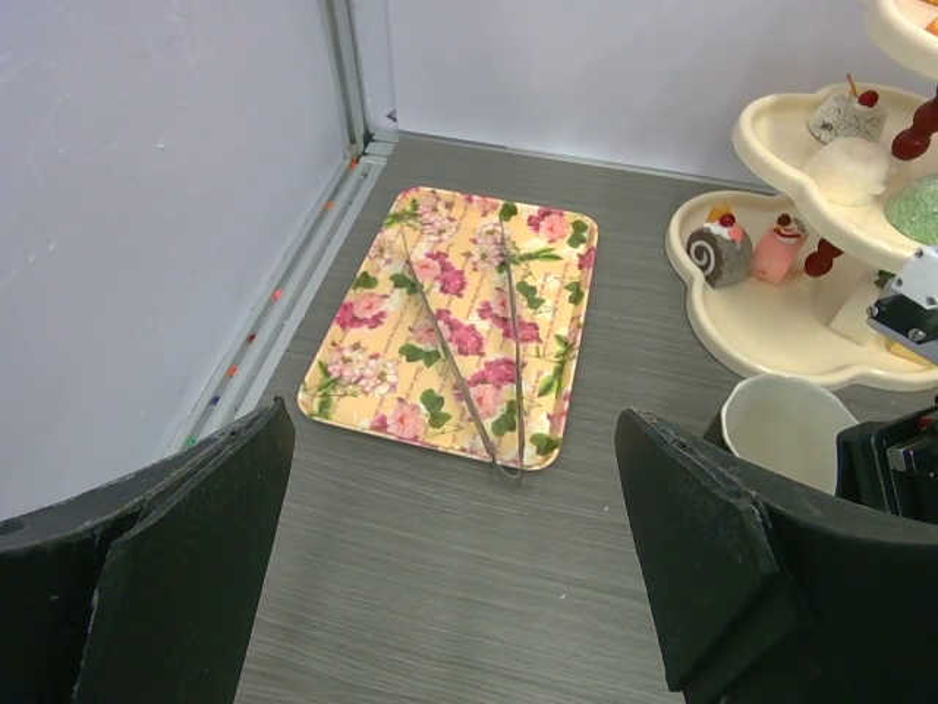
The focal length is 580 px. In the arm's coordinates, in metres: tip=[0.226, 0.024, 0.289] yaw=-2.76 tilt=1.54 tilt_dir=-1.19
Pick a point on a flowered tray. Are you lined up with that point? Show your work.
Flowered tray: pixel (378, 380)
Spot straight below the gripper: (460, 648)
Error right in the image ≈ -0.069 m
Error up in the image ≈ 0.203 m
Image right, in the arm's axes = (cos(yaw), sin(yaw)) = (cos(-2.76), sin(-2.76)) = (-0.928, -0.372)
Image up, in the arm's axes = (-sin(yaw), cos(yaw)) = (0.372, -0.928)
Move = error right × image right + error up × image up = -0.069 × (-0.928, -0.372) + 0.203 × (0.372, -0.928) = (0.140, -0.163) m
Target = tip + move = (0.226, 0.024) + (0.140, -0.163) = (0.366, -0.139) m
Length of the move = √(0.140² + (-0.163)²) = 0.215 m
Lined up (within 0.02 m)? 0.215 ≥ 0.02, so no
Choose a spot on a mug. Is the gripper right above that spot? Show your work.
Mug: pixel (777, 421)
Spot straight below the gripper: (460, 648)
Error right in the image ≈ 0.201 m
Error up in the image ≈ 0.112 m
Image right, in the arm's axes = (cos(yaw), sin(yaw)) = (cos(-2.76), sin(-2.76)) = (-0.928, -0.372)
Image up, in the arm's axes = (-sin(yaw), cos(yaw)) = (0.372, -0.928)
Move = error right × image right + error up × image up = 0.201 × (-0.928, -0.372) + 0.112 × (0.372, -0.928) = (-0.145, -0.179) m
Target = tip + move = (0.226, 0.024) + (-0.145, -0.179) = (0.081, -0.155) m
Length of the move = √((-0.145)² + (-0.179)²) = 0.230 m
Lined up (within 0.02 m)? 0.230 ≥ 0.02, so no
